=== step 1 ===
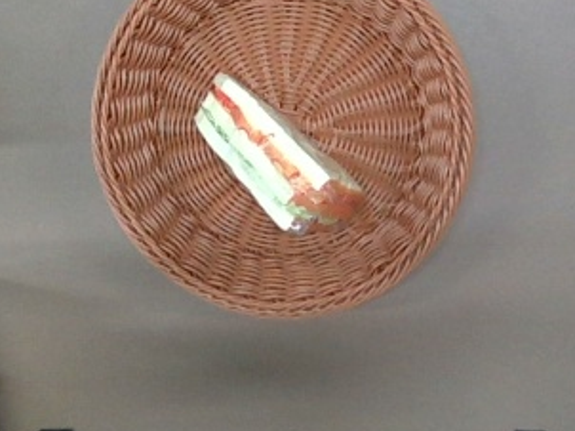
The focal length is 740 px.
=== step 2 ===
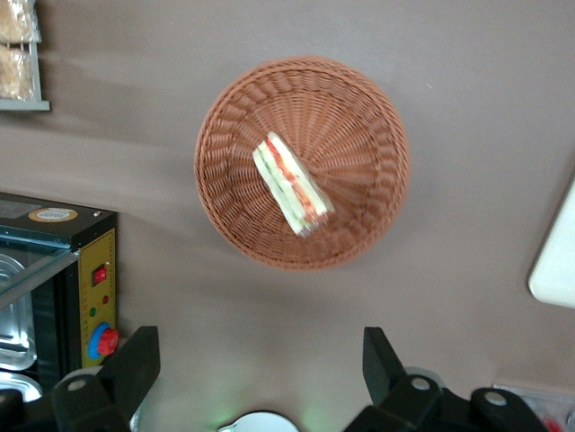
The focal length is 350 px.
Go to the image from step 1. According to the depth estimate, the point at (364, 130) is 60.0 centimeters from the camera.
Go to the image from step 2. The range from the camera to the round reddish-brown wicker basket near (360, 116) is 48.9 centimeters.
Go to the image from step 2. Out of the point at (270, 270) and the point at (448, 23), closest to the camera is the point at (448, 23).
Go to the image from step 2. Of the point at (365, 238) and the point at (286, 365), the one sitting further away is the point at (286, 365).
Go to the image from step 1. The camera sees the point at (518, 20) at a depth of 58.3 centimeters.
